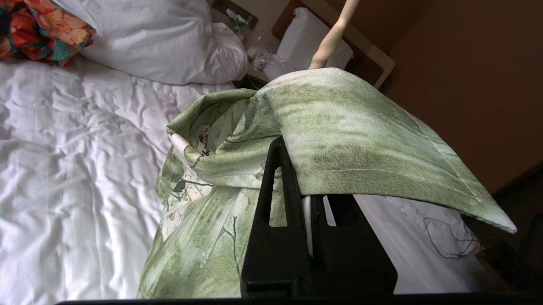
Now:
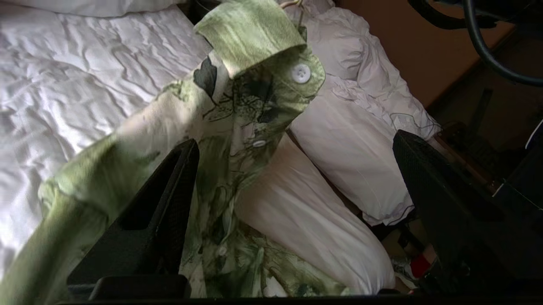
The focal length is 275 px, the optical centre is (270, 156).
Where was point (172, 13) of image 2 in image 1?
[226, 88]
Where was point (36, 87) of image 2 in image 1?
[91, 136]
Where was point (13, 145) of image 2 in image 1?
[51, 189]
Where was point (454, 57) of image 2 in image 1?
[494, 169]
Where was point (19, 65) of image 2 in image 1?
[85, 114]
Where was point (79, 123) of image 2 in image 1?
[117, 176]
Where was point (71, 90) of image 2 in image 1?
[120, 144]
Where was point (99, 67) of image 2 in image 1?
[150, 125]
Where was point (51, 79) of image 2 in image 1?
[107, 131]
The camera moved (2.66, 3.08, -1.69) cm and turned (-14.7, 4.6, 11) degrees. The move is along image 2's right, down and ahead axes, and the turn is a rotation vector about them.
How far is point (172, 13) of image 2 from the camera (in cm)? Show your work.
Same point in image 1: (226, 88)
Lens distortion: small
Corrected for the turn = (226, 88) rotated by (14.7, -4.6, -11) degrees = (176, 18)
Shift in y = 18 - 13 = 5 px, too small to triangulate
Estimated depth ≈ 101.6 cm
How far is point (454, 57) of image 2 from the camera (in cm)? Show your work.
Same point in image 1: (494, 169)
Lens distortion: small
Corrected for the turn = (494, 169) rotated by (14.7, -4.6, -11) degrees = (459, 59)
Shift in x = 459 - 454 = 5 px, too small to triangulate
Estimated depth ≈ 200.8 cm
